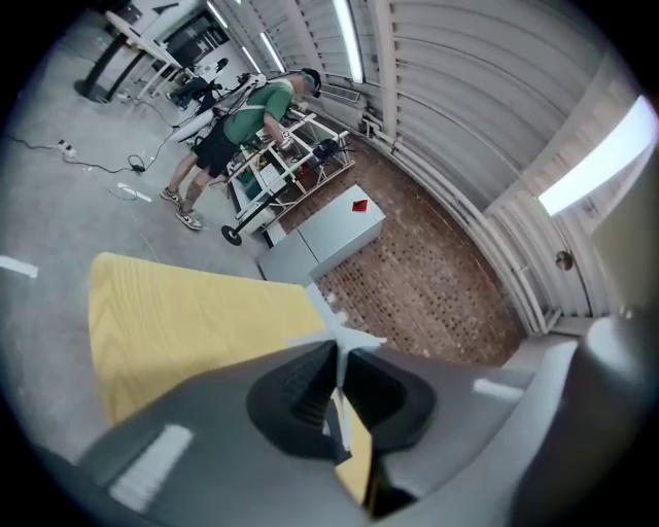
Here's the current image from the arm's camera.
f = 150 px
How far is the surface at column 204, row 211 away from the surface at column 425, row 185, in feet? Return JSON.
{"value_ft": 9.2}
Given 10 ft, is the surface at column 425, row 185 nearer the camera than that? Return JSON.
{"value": true}
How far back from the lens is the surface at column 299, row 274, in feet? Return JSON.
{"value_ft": 5.2}
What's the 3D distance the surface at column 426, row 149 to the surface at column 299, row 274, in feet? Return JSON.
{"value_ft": 8.3}
